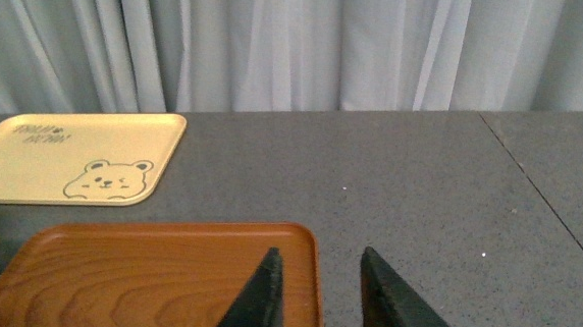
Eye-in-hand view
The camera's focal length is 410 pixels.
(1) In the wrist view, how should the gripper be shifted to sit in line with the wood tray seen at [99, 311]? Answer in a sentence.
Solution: Lining up the fingers on the wood tray seen at [99, 311] means moving them 7.1 inches to the left and 8.9 inches down.
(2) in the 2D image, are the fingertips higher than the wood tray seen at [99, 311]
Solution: Yes.
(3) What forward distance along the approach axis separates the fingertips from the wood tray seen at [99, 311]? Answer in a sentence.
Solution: Along the tool axis, the wood tray seen at [99, 311] sits beyond the tool tip by 6.9 inches.
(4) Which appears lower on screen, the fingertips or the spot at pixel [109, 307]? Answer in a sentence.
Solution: The spot at pixel [109, 307] is lower in the camera image.
